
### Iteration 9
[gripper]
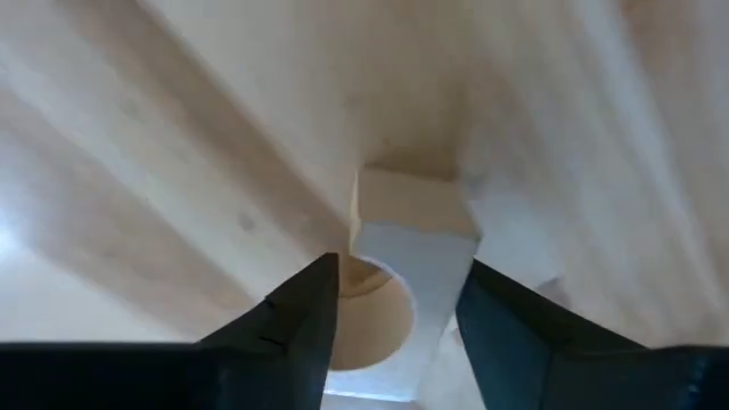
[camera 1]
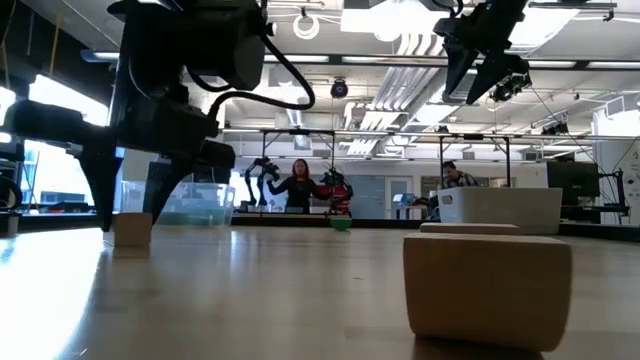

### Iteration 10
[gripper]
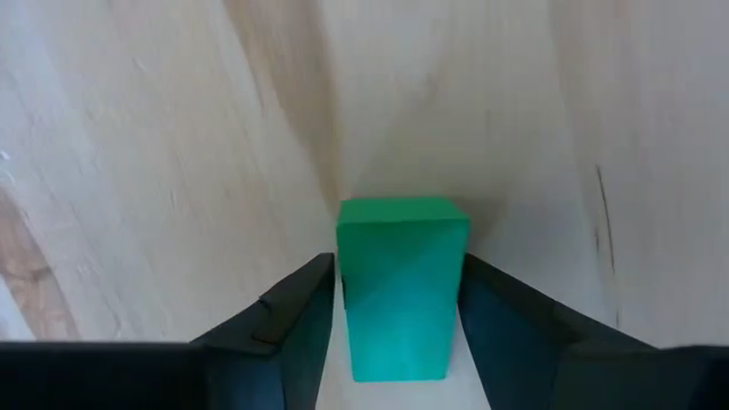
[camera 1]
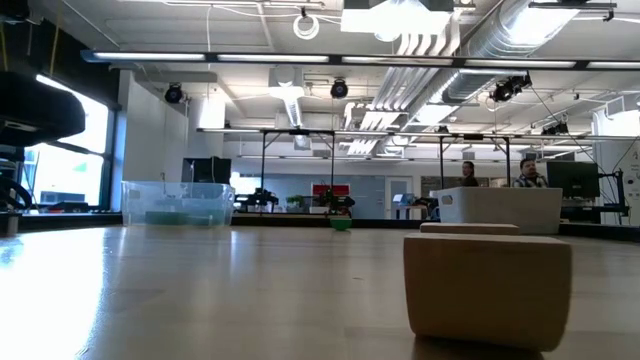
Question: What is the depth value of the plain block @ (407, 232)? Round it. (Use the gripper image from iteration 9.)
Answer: Roughly 0.08 m.

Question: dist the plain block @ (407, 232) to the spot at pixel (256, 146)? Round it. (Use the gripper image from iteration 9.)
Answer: My estimate is 0.05 m.

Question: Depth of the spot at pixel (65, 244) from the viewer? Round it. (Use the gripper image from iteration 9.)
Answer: Around 0.12 m.

